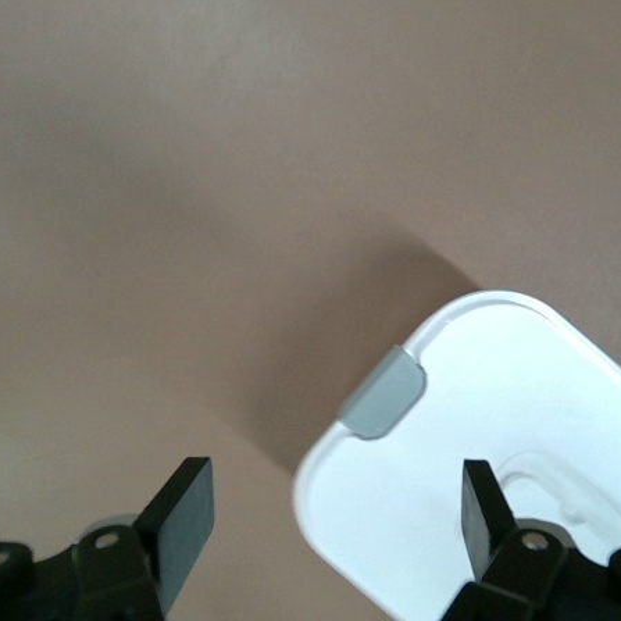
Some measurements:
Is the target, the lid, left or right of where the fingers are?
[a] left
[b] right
b
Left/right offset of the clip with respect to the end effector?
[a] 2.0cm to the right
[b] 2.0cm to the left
a
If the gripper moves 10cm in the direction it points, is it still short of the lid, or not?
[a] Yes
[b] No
a
